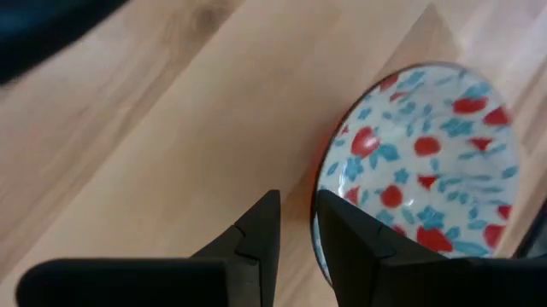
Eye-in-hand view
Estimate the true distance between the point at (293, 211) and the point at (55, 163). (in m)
0.126 metres or so.
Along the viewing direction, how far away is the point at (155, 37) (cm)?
About 13.2 centimetres from the camera.
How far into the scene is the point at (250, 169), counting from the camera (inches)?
That's 6.3 inches.
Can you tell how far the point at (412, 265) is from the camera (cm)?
The camera is 4.6 centimetres from the point at (412, 265).
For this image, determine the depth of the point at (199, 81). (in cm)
Estimated at 14.2 centimetres.
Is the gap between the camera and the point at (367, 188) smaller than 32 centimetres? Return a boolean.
True
